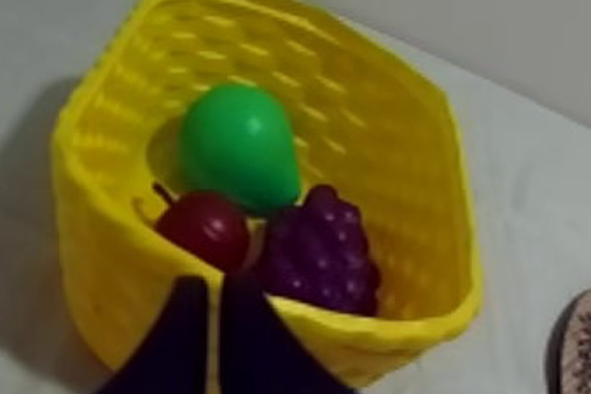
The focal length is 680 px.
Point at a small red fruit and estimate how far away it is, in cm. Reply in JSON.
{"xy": [208, 228], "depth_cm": 32.4}
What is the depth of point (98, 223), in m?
0.23
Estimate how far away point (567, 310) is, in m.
0.40
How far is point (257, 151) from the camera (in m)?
0.37
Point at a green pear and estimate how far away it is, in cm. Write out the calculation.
Location: (240, 144)
Edge pixels: (177, 155), (293, 142)
Span in the image = sqrt((293 - 177)^2 + (155 - 142)^2) = 117 px
Real span: about 6.7 cm
Distance = focal length * real span / span in the image = 680 * 6.7 / 117 = 38.9 cm
